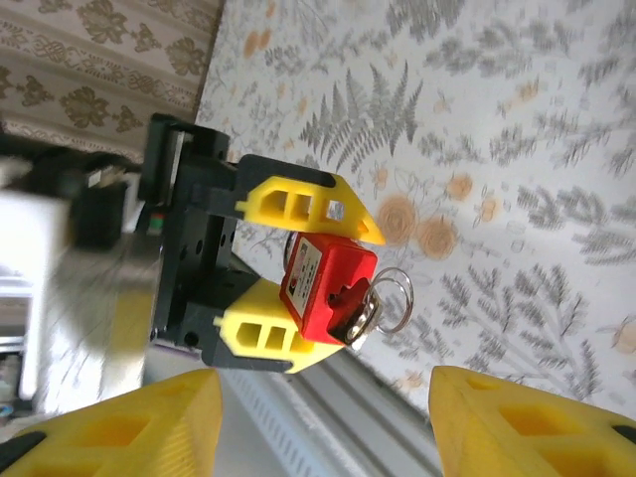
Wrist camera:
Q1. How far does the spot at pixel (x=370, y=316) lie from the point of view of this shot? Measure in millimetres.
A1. ~135 millimetres

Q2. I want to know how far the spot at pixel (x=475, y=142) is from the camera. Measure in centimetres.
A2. ~25.8 centimetres

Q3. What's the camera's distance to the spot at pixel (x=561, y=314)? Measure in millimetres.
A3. ~206 millimetres

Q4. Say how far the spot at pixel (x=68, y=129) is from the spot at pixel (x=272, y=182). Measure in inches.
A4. ~25.8 inches

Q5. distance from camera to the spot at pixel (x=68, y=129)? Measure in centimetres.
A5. ~64.0 centimetres

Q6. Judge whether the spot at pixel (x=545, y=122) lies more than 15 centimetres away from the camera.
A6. yes

